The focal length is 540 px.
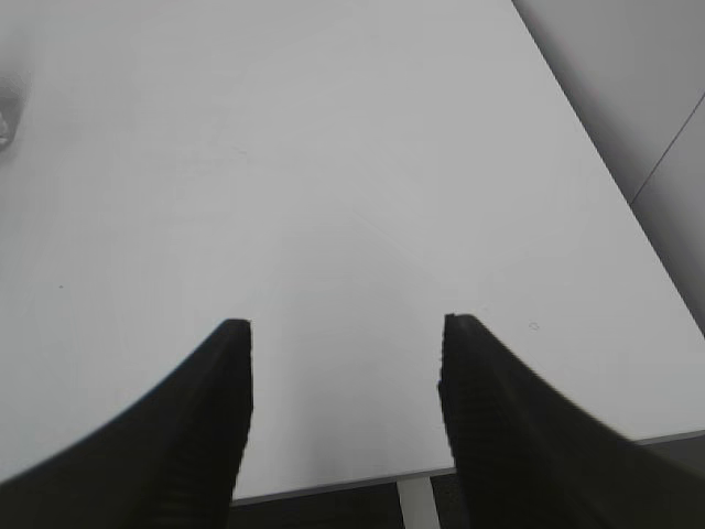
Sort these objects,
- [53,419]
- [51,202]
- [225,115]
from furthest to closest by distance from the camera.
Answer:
[225,115] → [51,202] → [53,419]

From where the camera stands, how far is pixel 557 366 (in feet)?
1.22

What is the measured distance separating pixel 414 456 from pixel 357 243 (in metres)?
0.17

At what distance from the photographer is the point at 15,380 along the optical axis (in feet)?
1.13

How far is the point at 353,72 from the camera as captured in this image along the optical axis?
1.841ft

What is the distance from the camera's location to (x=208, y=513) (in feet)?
0.29

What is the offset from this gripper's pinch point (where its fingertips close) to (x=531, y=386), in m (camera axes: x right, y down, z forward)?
(0.030, -0.002, -0.033)

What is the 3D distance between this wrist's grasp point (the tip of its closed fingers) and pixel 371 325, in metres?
0.27

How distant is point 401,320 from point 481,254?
0.09m

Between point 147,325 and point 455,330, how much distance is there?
313 millimetres

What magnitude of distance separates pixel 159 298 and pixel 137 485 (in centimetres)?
34.5

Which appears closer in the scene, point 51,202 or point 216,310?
point 216,310

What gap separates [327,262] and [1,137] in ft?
1.02

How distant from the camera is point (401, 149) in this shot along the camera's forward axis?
495 millimetres

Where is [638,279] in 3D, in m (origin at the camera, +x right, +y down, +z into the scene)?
(0.219, 0.027, 0.420)

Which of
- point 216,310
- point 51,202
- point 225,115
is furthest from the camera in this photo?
point 225,115

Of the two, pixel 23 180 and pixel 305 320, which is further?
pixel 23 180

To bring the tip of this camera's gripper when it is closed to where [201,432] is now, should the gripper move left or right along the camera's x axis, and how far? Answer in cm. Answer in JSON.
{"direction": "left", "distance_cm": 2.2}

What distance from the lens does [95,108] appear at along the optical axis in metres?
0.51

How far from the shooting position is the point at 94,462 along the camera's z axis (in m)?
0.07

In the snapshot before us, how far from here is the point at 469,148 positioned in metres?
0.50

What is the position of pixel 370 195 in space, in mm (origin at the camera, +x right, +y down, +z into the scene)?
(13, -42, 459)

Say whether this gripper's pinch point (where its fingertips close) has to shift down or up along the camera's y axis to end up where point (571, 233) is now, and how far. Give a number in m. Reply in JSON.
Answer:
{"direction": "up", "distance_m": 0.035}

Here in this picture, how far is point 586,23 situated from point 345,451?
48.0 centimetres

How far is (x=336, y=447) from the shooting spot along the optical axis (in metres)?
0.33

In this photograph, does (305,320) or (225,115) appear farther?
(225,115)

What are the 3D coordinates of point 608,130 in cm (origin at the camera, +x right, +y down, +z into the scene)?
(24.6, -11.0, 52.8)
